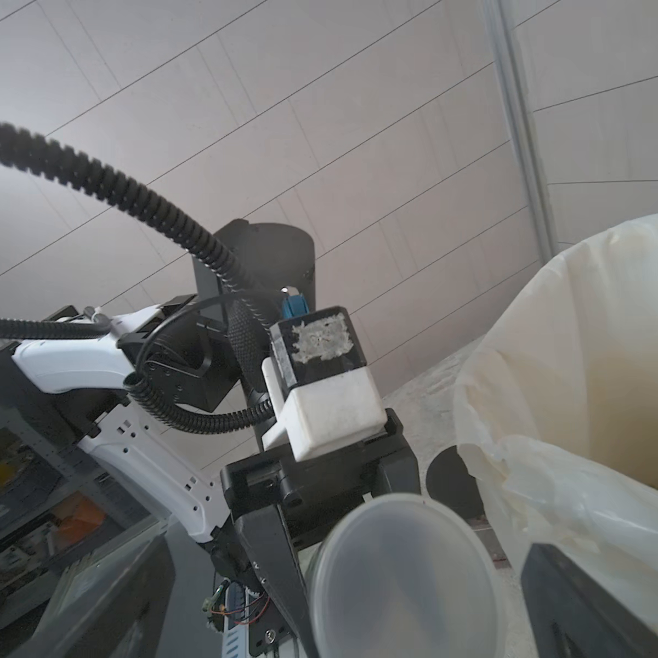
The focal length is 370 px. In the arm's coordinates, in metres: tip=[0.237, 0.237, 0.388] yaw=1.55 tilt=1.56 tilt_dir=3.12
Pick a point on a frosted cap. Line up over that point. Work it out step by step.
Frosted cap: at (404, 574)
Spot straight below the gripper: (368, 591)
Offset right in the image ≈ 0.009 m
Offset up in the image ≈ 0.005 m
Image right, in the arm's axes = (cos(yaw), sin(yaw)) = (cos(1.55), sin(1.55)) = (0.021, 1.000)
Image up, in the arm's axes = (-sin(yaw), cos(yaw)) = (-1.000, 0.021)
Move = offset right · image right + offset up · image up = 0.009 · (0.021, 1.000) + 0.005 · (-1.000, 0.021) = (-0.005, 0.009) m
New position = tip + move = (0.237, 0.237) + (-0.005, 0.009) = (0.232, 0.246) m
Length of the move = √((-0.005)² + 0.009²) = 0.010 m
Lined up before the move (within 0.02 m)? 0.010 < 0.02, so yes
